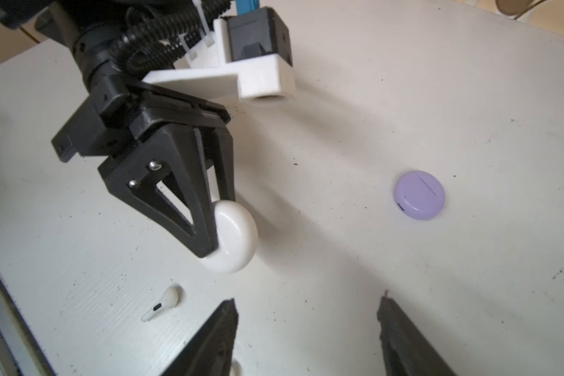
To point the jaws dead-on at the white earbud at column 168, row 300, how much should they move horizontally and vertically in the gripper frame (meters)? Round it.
0.12 to the left, 0.10 down

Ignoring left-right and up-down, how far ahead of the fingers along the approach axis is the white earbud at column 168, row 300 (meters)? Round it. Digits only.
0.08

